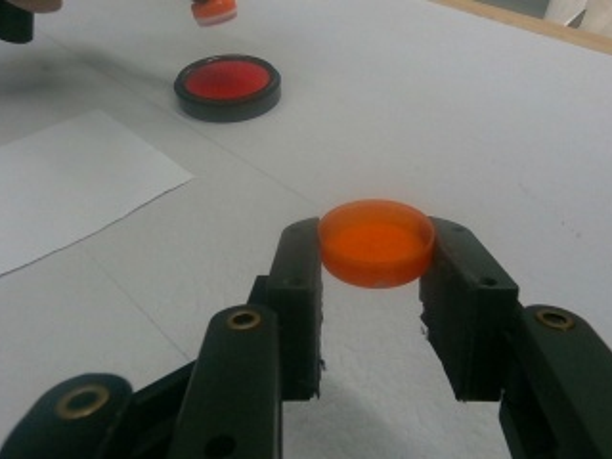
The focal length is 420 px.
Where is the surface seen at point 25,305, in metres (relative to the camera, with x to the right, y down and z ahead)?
(-0.113, 0.031, 0.176)

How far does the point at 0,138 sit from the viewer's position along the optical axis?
25.7cm

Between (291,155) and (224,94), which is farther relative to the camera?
(224,94)

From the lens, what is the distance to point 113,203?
0.708 feet

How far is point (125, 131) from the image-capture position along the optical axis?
0.26 m

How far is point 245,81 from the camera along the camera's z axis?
0.28m

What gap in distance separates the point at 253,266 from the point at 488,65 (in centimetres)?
25.2

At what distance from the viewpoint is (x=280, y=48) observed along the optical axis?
1.105ft

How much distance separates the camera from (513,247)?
187mm

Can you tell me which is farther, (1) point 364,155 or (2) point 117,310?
(1) point 364,155

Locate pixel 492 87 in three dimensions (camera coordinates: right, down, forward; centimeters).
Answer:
(13.4, -10.2, 28.8)

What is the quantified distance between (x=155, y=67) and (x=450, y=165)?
22.7 centimetres

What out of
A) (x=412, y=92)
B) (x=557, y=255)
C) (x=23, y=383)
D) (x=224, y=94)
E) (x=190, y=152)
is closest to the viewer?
(x=23, y=383)

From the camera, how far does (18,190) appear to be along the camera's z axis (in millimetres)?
224

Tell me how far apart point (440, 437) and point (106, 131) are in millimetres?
244

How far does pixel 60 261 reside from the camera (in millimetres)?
191

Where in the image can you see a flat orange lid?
[375,240]

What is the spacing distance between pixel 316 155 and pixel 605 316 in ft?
0.53
